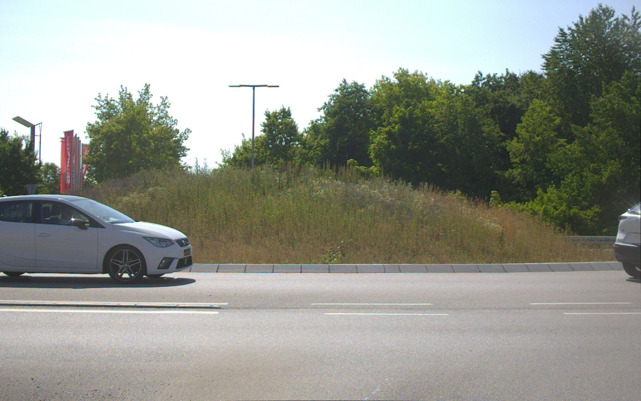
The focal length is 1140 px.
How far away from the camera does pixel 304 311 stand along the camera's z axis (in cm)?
1398

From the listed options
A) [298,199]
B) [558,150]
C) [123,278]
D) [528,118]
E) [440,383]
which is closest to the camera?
[440,383]

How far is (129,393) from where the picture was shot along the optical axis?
814cm

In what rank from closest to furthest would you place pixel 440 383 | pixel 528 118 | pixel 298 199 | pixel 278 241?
pixel 440 383 < pixel 278 241 < pixel 298 199 < pixel 528 118

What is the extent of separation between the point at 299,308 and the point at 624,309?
4.21 metres

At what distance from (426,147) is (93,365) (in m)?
63.7

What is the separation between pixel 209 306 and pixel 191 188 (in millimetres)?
18176

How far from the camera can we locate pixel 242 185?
3336 centimetres

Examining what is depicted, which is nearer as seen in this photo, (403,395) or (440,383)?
(403,395)

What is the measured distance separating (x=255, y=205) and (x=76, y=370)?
20970 millimetres

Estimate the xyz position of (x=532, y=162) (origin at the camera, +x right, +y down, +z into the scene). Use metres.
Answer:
(13.63, -2.16, 72.74)

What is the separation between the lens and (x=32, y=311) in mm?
13668

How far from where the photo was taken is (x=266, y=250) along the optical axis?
2596 centimetres

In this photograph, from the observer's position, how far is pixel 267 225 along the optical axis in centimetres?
2882

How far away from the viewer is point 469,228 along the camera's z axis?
91.0 ft

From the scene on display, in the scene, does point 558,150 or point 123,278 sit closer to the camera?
point 123,278

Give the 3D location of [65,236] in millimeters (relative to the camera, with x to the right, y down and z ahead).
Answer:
(-4066, 640, 18409)

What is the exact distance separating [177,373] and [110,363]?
82cm

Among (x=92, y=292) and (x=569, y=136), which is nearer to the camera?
(x=92, y=292)

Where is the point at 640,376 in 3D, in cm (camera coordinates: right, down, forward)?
(259, 144, 919)

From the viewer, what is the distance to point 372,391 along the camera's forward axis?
8337 millimetres

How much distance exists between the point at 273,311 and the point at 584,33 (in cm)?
6678

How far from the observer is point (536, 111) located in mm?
75336
